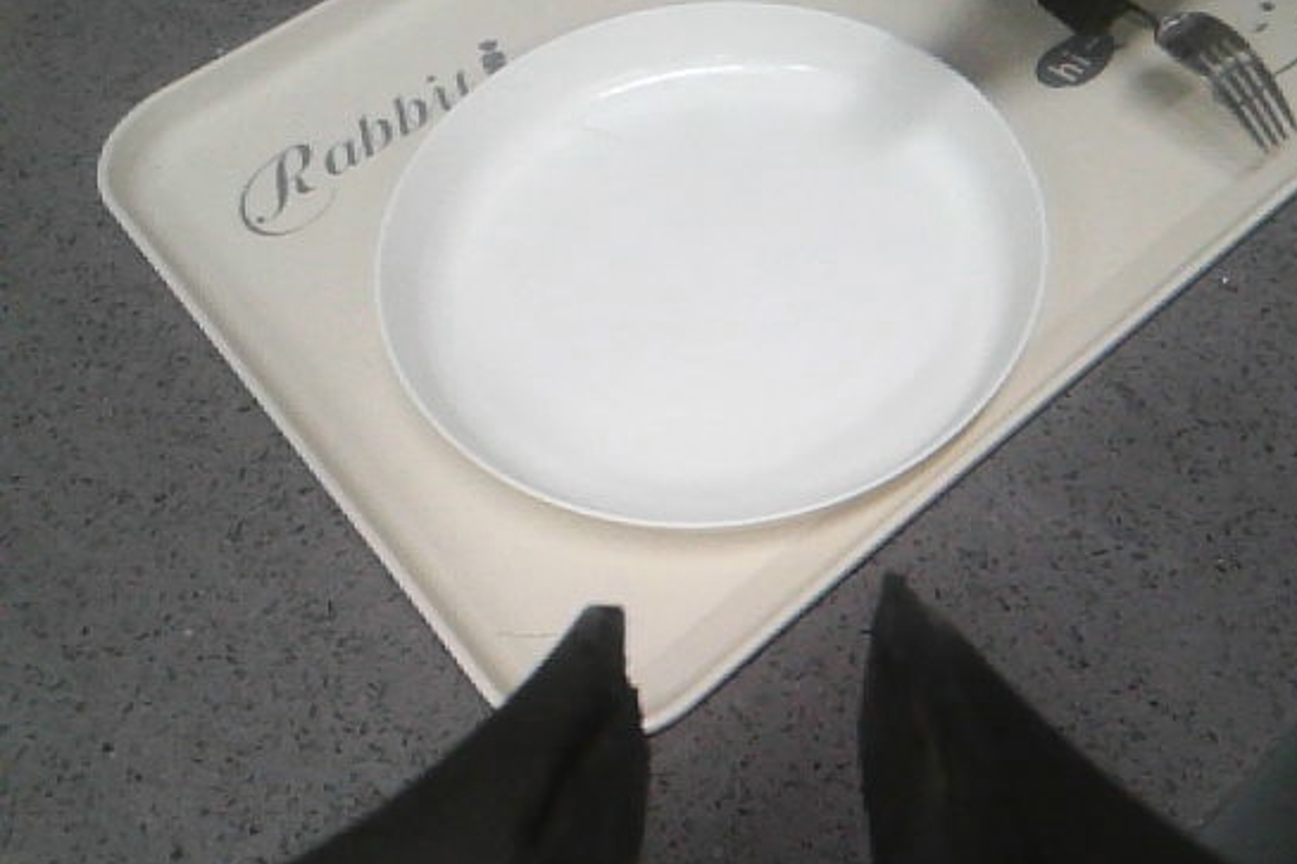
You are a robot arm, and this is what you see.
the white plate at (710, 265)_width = 18 cm
